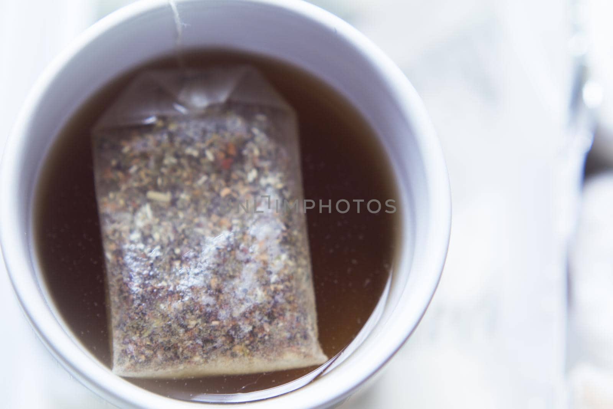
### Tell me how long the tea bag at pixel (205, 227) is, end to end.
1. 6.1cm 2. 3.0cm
1

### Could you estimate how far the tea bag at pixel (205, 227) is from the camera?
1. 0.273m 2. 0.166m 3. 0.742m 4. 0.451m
2

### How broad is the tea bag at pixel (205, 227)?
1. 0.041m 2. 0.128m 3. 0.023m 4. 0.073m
1

